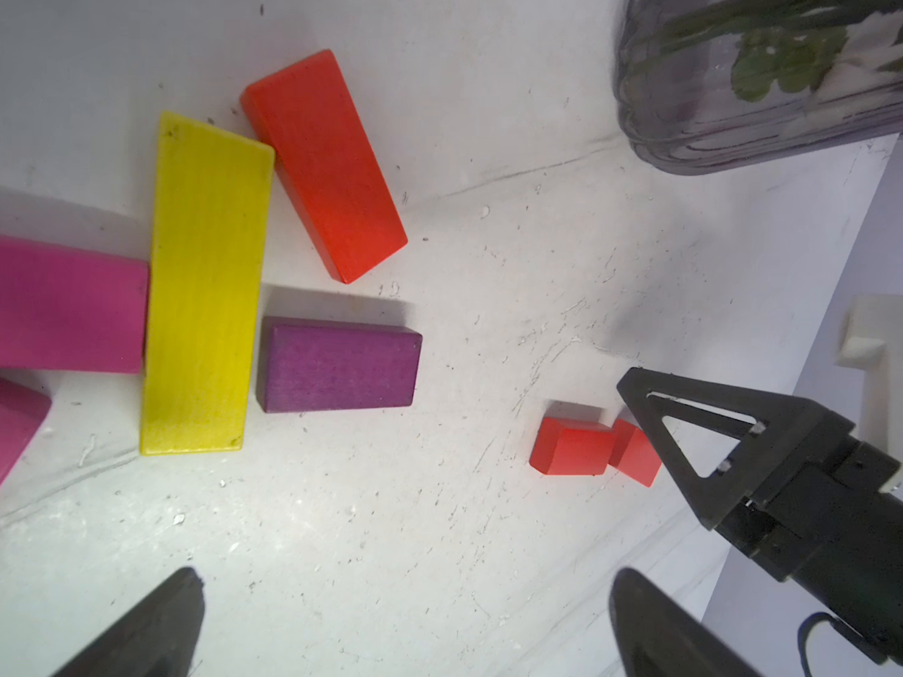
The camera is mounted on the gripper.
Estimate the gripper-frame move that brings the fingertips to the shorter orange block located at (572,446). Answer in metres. 0.094 metres right, 0.062 metres down, 0.129 metres forward
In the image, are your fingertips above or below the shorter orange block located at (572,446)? below
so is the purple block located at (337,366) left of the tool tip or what yes
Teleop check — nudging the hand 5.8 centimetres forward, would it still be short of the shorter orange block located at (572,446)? yes
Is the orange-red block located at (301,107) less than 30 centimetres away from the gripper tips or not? yes
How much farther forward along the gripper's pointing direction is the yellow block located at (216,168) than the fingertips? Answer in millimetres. 59 millimetres
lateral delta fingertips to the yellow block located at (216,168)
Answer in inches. 2.1 inches left
